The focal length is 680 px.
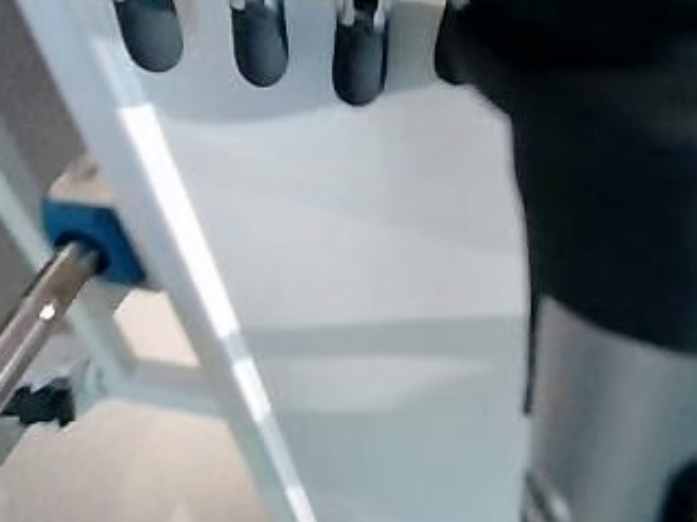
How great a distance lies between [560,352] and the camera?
77mm

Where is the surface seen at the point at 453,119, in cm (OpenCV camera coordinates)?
(2.9, -3.9, 19.3)

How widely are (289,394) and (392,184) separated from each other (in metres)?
0.130

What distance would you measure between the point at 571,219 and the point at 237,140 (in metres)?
0.171

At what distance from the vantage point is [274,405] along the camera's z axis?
314 mm

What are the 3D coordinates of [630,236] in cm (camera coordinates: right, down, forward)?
(2.5, -0.2, 6.3)

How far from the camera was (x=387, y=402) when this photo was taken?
284 mm

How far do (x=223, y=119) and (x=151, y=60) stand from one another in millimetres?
56

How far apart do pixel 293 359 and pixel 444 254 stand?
9.4 cm

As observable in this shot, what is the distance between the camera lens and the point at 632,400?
0.072m

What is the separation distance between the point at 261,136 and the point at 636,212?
0.170 meters

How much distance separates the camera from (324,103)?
203 mm

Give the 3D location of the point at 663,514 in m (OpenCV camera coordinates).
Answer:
(0.036, 0.029, 0.079)

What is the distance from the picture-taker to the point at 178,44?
6.48 inches

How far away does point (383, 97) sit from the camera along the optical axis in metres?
0.196

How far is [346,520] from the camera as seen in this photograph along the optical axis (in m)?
0.362

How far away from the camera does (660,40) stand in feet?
0.179
